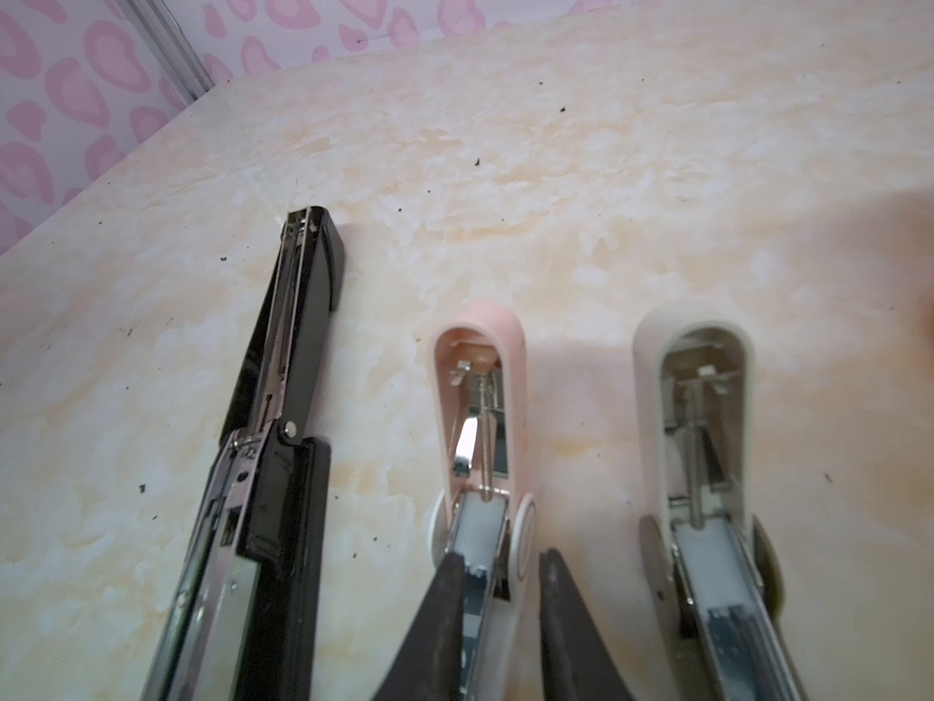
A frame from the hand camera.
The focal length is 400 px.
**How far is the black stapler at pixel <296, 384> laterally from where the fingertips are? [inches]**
left: 3.3 inches

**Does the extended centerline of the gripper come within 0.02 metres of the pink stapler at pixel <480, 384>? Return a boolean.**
false

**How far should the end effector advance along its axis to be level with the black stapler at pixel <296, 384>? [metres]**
0.082 metres

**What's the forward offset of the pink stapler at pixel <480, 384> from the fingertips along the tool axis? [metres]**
0.023 metres

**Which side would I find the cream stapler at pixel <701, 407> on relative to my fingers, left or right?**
right

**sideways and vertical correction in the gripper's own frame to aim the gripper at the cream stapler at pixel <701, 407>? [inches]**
right: 1.8 inches, up: 1.4 inches

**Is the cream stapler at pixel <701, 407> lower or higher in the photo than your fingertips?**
higher

